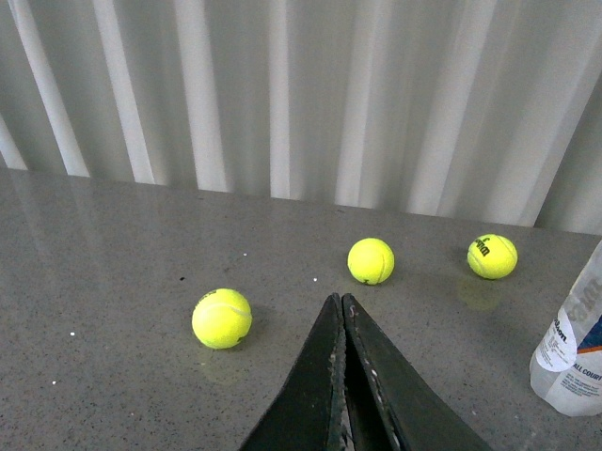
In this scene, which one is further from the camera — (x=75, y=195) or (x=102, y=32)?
(x=75, y=195)

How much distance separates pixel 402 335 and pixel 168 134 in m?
0.596

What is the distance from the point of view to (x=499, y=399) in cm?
39.7

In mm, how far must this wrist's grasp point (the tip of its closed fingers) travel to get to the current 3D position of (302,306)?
412

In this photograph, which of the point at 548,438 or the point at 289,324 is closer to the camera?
the point at 548,438

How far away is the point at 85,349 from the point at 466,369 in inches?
17.28

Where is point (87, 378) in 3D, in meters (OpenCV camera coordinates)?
(-0.228, 0.157, 0.397)

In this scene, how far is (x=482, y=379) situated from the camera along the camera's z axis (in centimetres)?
42.0

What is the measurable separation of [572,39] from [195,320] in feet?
2.158

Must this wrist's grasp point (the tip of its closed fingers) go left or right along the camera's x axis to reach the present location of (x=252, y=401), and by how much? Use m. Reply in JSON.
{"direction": "left", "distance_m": 0.058}

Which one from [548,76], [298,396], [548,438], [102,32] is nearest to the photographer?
[298,396]

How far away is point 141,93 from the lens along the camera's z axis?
698 millimetres

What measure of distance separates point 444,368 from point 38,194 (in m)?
0.804

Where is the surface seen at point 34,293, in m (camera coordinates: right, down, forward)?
(-0.361, 0.085, 0.504)

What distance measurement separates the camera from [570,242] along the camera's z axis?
68.9cm

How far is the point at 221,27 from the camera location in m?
0.619

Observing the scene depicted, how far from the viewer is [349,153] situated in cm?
69.9

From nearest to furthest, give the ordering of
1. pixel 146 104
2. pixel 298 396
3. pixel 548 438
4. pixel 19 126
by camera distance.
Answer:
pixel 298 396 < pixel 548 438 < pixel 146 104 < pixel 19 126

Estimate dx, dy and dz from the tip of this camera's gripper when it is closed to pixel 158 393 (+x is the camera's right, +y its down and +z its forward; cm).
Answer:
(-15.6, 14.6, 28.4)

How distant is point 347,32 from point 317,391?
637 mm

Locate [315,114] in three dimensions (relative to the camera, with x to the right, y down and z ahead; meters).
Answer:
(0.027, -0.212, 0.679)

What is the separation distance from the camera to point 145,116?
2.370 ft

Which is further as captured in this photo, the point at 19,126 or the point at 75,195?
the point at 19,126

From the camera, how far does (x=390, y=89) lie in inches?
24.86

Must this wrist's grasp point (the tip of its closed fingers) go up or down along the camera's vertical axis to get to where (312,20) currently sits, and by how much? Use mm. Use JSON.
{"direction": "up", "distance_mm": 359}

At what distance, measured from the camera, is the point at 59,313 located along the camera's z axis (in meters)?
0.475

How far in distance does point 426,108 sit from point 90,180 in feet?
2.319
